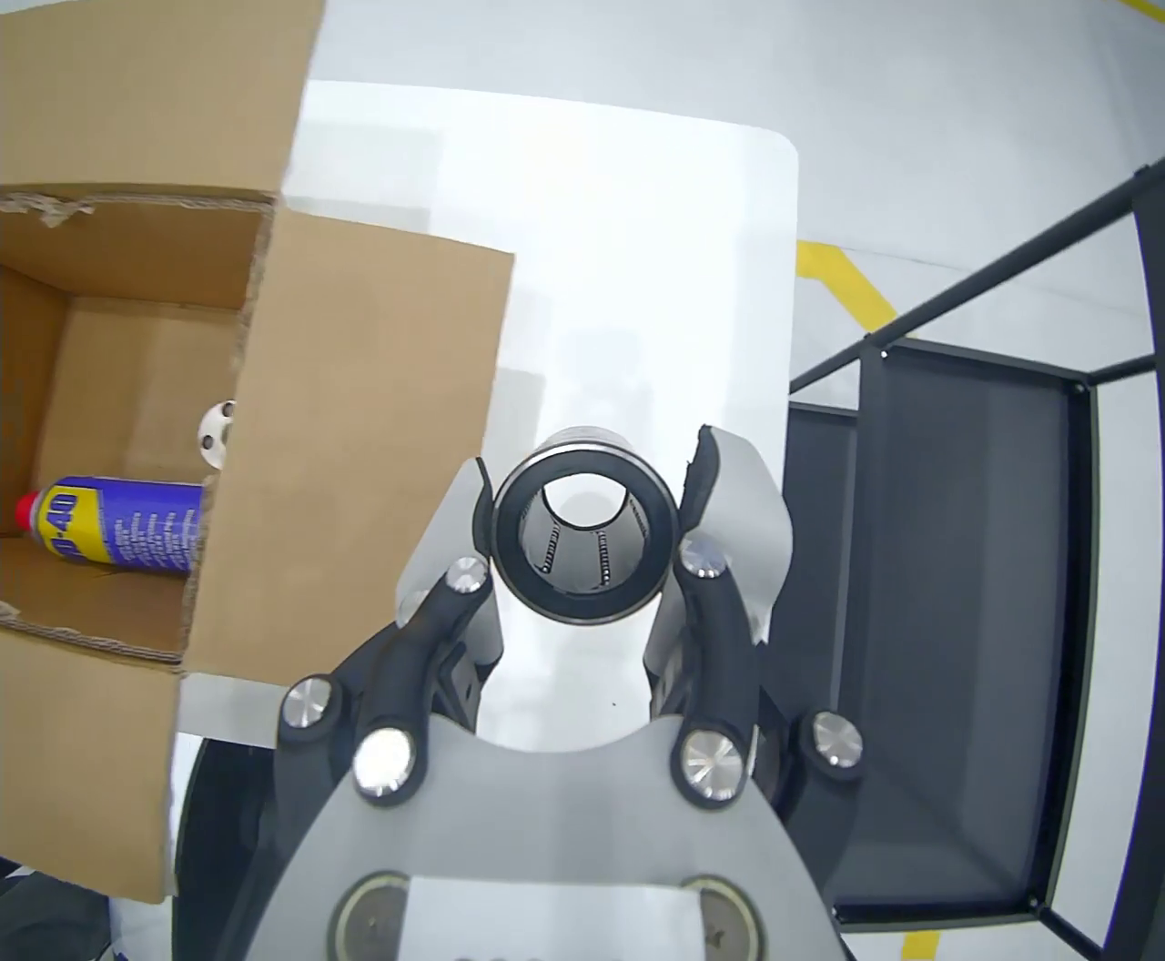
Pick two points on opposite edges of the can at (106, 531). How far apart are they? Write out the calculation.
True size: about 6.1 cm
Endpoints: (104, 563), (111, 477)
Apparent size = sqrt((111 - 104)^2 + (563 - 477)^2) = 86 px
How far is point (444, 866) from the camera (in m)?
0.05
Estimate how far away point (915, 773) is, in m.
0.54
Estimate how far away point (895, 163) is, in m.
1.11
